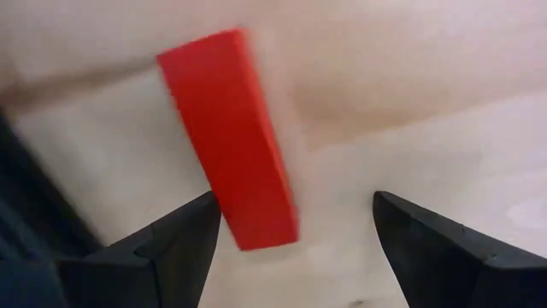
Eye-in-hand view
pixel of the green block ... Green block not found.
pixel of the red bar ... (231, 136)
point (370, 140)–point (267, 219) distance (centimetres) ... 5.1
